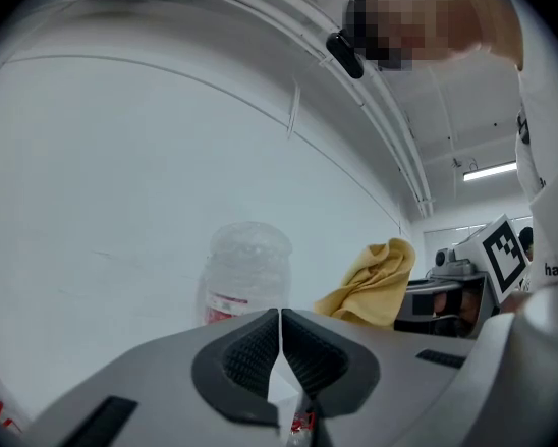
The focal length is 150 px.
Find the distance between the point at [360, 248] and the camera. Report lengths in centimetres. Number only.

118

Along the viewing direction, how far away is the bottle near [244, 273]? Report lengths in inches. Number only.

13

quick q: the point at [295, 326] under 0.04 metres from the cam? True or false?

False

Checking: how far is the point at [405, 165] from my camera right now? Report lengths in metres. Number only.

1.64

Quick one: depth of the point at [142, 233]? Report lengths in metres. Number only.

0.39

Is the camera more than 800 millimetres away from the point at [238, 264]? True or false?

False

